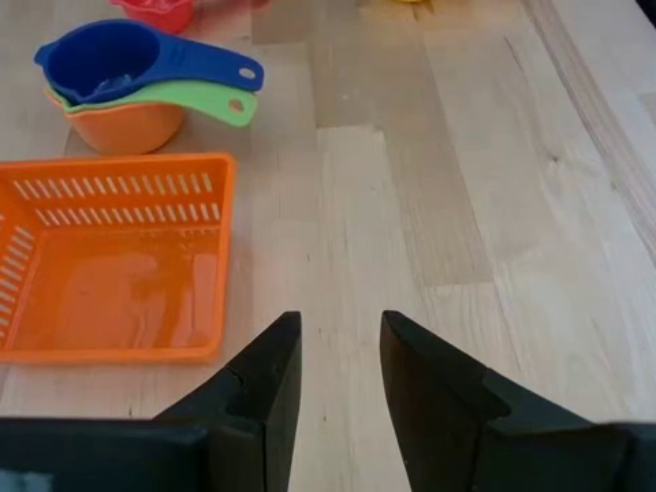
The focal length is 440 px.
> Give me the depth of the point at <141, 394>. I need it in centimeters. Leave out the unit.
23.1
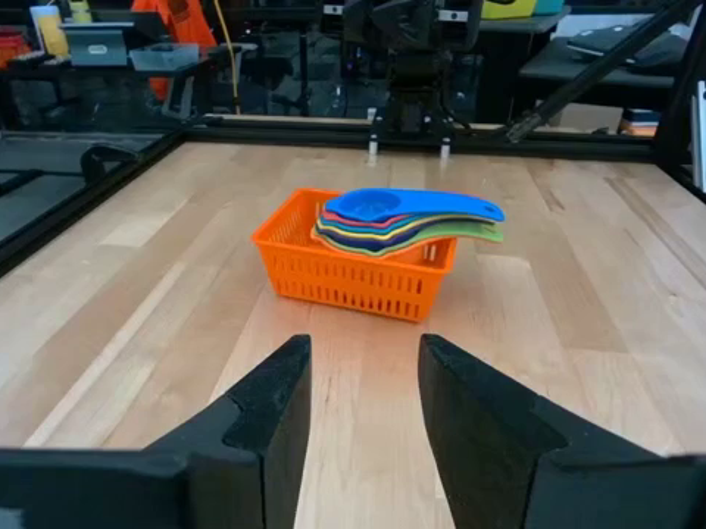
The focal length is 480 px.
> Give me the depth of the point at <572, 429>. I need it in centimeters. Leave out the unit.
6.6
